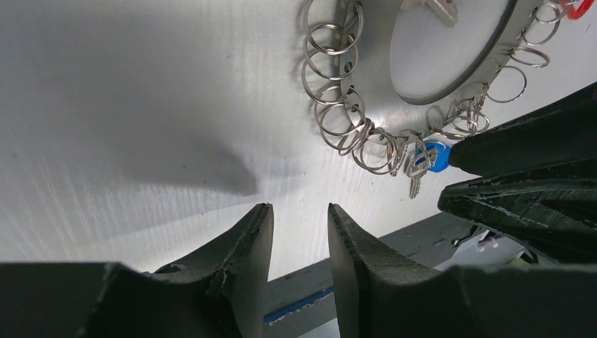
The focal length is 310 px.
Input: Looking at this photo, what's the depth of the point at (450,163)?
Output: Looks like 14.7 cm.
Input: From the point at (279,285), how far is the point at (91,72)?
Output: I get 18.5 cm.
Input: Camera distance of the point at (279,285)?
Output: Maybe 23.0 cm.
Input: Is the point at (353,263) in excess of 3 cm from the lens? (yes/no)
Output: yes
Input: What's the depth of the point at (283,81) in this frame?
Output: I'd say 12.9 cm.
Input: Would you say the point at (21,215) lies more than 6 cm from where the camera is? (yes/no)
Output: yes
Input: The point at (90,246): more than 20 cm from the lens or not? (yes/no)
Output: no
